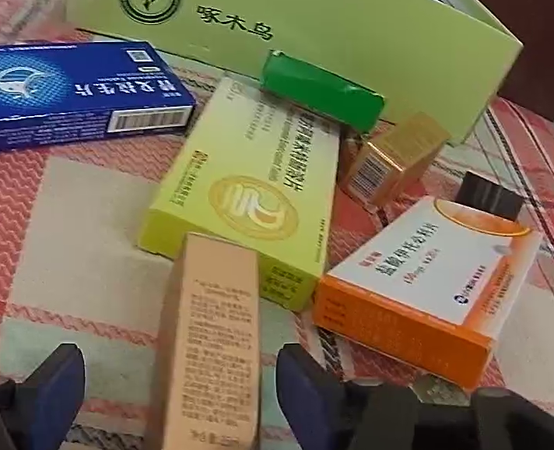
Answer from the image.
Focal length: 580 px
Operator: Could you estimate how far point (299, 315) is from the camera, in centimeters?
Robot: approx. 21.4 cm
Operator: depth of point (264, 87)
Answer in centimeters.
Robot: approx. 27.1 cm
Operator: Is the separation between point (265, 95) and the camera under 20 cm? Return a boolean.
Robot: false
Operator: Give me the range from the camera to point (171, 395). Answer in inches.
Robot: approx. 5.2 in
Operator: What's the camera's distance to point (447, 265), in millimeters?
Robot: approx. 222 mm
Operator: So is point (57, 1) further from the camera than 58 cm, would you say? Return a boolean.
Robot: false
